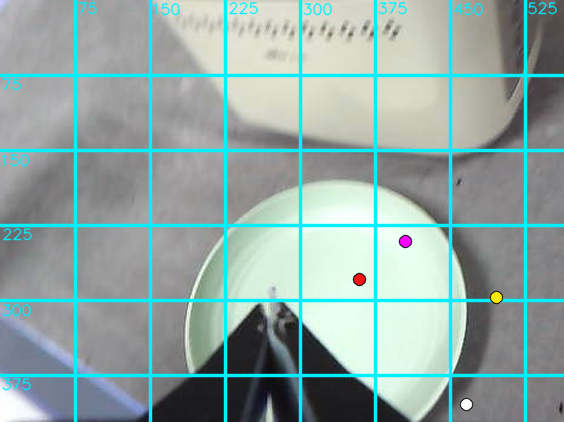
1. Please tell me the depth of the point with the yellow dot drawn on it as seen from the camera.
14.2 inches
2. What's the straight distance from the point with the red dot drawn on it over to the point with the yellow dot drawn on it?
3.6 inches
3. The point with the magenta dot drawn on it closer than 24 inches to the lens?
yes
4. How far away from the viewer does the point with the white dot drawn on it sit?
13.3 inches
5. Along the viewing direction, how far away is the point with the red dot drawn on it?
15.7 inches
